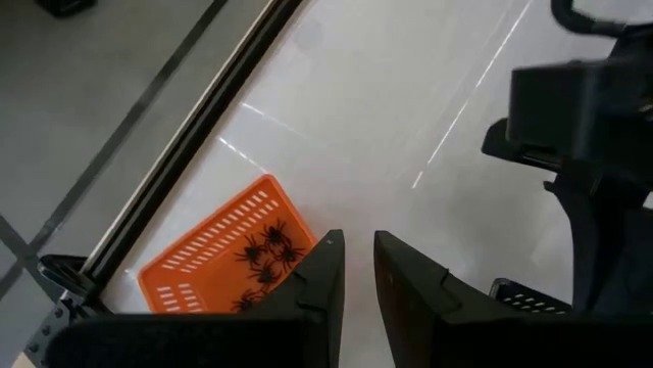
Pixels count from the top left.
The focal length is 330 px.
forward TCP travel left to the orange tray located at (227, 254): 19 cm
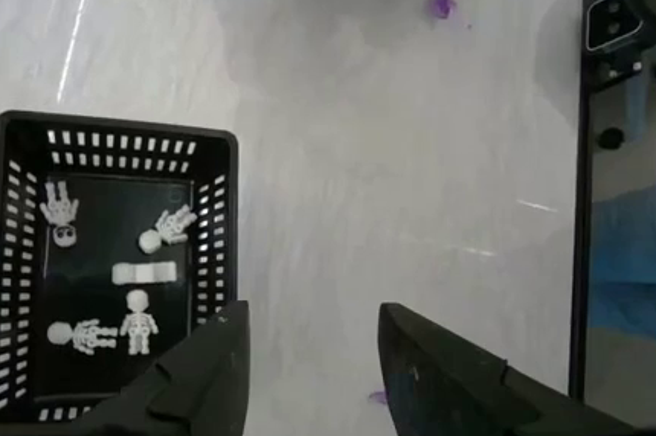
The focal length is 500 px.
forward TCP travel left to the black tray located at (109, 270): 15 cm
